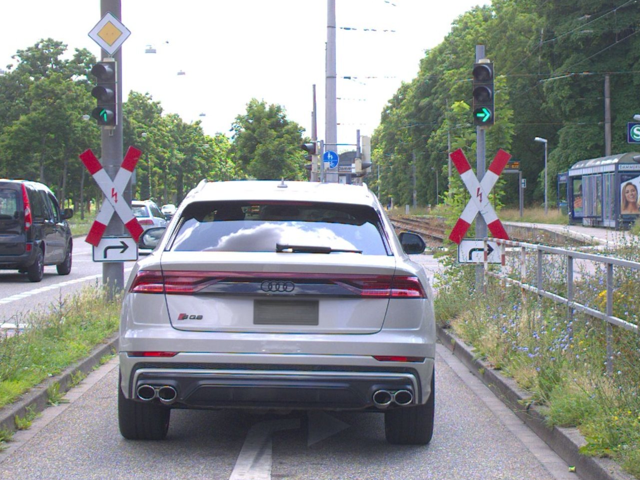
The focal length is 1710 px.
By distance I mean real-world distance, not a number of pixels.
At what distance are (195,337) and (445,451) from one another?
1829 mm

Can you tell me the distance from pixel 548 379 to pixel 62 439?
11.3ft

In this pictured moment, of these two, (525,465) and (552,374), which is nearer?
(525,465)

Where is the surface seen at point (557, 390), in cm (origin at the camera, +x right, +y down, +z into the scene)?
(167, 105, 1200)

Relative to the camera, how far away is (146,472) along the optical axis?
383 inches

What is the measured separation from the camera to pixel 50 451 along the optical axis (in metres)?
10.4

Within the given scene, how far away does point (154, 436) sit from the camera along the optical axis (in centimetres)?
1049

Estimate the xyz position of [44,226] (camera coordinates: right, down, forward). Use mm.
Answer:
(-4790, -234, 29912)

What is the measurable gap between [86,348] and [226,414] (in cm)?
507

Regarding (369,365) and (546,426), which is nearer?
(369,365)

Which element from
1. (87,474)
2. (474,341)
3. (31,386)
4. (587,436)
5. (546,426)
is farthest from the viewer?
(474,341)

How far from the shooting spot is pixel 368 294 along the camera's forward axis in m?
9.91

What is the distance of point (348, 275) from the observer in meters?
9.99

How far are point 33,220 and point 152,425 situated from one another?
64.4ft

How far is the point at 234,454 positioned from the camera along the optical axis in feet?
34.2

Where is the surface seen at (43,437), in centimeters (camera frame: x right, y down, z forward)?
(-178, 126, 1109)

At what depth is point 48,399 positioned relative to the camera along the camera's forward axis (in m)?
12.2

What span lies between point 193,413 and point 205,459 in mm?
453

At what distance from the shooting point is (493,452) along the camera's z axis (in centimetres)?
1064

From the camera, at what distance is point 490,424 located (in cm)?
1205

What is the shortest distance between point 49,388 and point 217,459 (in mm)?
2973

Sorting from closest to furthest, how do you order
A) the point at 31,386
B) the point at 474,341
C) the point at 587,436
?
1. the point at 587,436
2. the point at 31,386
3. the point at 474,341

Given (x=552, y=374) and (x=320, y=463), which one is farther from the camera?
(x=552, y=374)
